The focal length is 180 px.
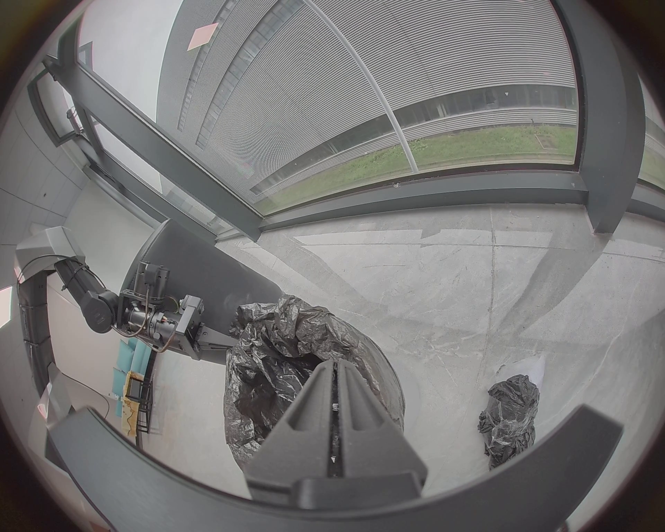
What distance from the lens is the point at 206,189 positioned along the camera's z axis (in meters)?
0.817

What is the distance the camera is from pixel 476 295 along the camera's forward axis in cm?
28.4

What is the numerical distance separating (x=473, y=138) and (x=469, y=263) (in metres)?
0.290

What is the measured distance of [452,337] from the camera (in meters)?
0.280

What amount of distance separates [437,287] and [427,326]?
8.6cm

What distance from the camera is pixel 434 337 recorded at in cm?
30.1

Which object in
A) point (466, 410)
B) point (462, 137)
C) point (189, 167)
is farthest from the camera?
point (189, 167)

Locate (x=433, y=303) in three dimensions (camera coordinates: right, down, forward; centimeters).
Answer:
(20.6, 7.4, 33.1)

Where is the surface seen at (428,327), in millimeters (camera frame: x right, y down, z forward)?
(189, 118, 315)

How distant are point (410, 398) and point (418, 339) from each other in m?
0.114

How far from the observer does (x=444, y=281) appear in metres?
0.338

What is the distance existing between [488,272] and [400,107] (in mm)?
398

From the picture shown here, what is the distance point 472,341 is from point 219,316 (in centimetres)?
53.0

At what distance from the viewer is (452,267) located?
33.9 centimetres

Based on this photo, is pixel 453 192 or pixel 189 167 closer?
pixel 453 192

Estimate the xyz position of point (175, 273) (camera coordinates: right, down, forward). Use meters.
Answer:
(-0.331, 0.013, 0.303)

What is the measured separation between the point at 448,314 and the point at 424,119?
1.388 feet

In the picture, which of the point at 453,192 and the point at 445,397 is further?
the point at 453,192

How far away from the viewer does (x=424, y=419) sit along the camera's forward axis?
0.234m

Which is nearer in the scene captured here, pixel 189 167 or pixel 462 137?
pixel 462 137

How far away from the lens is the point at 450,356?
267mm

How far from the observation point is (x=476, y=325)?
0.862ft

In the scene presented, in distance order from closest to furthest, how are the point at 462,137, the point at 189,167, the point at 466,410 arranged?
1. the point at 466,410
2. the point at 462,137
3. the point at 189,167
